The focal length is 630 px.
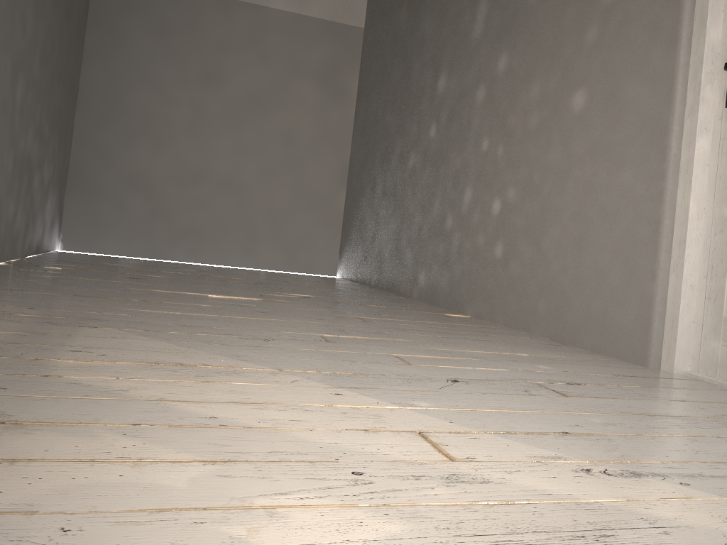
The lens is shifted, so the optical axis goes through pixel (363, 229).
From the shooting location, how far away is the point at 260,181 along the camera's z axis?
20.6 ft

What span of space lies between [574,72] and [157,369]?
236 cm

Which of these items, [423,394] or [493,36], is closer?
[423,394]

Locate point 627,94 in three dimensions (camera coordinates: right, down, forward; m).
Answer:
(1.08, -0.56, 2.58)

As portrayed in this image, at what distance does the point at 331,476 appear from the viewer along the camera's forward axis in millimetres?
878

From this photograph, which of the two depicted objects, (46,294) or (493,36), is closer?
(46,294)

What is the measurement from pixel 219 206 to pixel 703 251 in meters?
4.71

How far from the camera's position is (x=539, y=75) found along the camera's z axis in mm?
3228

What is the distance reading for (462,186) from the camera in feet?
12.9

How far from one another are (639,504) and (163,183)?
18.6ft

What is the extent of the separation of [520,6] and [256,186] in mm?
3474

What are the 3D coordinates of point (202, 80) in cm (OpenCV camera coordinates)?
(-156, -145, 610)

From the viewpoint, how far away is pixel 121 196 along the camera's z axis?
5885 millimetres

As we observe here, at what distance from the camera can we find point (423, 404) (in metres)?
1.36

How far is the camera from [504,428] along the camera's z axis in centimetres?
123

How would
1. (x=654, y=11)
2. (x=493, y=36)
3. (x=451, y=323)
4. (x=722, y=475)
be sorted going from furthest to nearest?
(x=493, y=36), (x=451, y=323), (x=654, y=11), (x=722, y=475)

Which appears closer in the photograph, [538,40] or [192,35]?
[538,40]

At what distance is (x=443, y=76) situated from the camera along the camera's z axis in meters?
4.42

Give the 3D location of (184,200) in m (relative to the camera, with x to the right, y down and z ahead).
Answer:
(-1.73, -0.28, 6.06)

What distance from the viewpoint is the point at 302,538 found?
26.9 inches

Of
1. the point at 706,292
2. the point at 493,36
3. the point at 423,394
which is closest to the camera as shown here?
the point at 423,394

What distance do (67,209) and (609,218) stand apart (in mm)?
4879

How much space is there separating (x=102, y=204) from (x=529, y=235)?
4.23 metres
